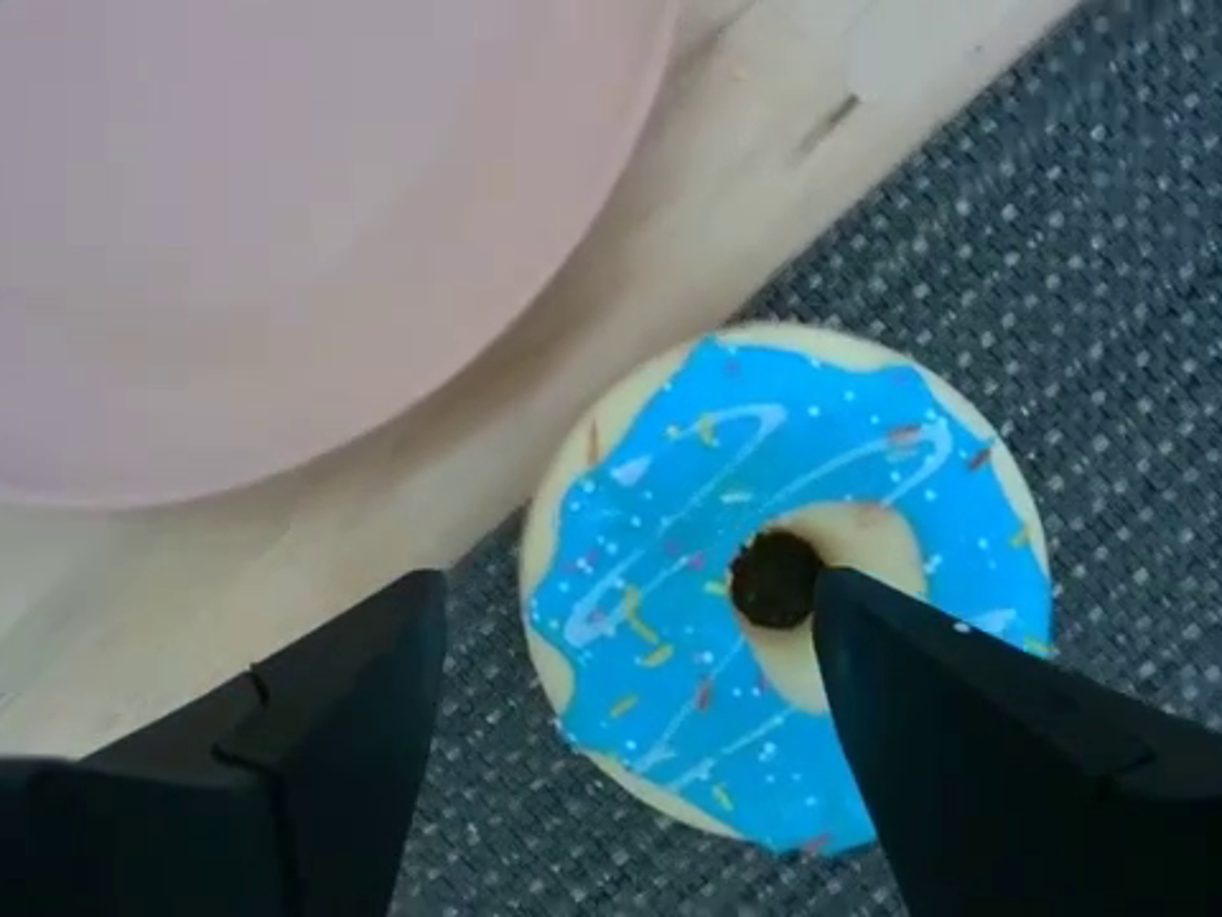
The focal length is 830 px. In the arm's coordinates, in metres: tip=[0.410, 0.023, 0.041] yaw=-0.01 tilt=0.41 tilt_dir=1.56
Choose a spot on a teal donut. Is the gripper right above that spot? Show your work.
Teal donut: at (785, 607)
Going straight down, the gripper lands at: (628, 600)
Gap right in the image ~ 0.024 m
Gap up in the image ~ -0.002 m
Image right, in the arm's axes = (cos(yaw), sin(yaw)) = (cos(-0.01), sin(-0.01)) = (1.000, -0.010)
Image up, in the arm's axes = (-sin(yaw), cos(yaw)) = (0.010, 1.000)
Move = gap right * image right + gap up * image up = 0.024 * (1.000, -0.010) + (-0.002) * (0.010, 1.000) = (0.024, -0.002) m
Target = tip + move = (0.410, 0.023) + (0.024, -0.002) = (0.434, 0.021) m
Length of the move = sqrt(0.024**2 + (-0.002)**2) = 0.024 m
Lined up (within 0.02 m)? 0.024 >= 0.02, so no
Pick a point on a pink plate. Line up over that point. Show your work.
Pink plate: at (199, 230)
Going straight down, the gripper lands at: (628, 600)
Gap right in the image ~ -0.076 m
Gap up in the image ~ 0.065 m
Image right, in the arm's axes = (cos(yaw), sin(yaw)) = (cos(-0.01), sin(-0.01)) = (1.000, -0.010)
Image up, in the arm's axes = (-sin(yaw), cos(yaw)) = (0.010, 1.000)
Move = gap right * image right + gap up * image up = -0.076 * (1.000, -0.010) + 0.065 * (0.010, 1.000) = (-0.075, 0.066) m
Target = tip + move = (0.410, 0.023) + (-0.075, 0.066) = (0.335, 0.089) m
Length of the move = sqrt((-0.075)**2 + 0.066**2) = 0.100 m
Lined up before the move (within 0.02 m)? 0.100 >= 0.02, so no
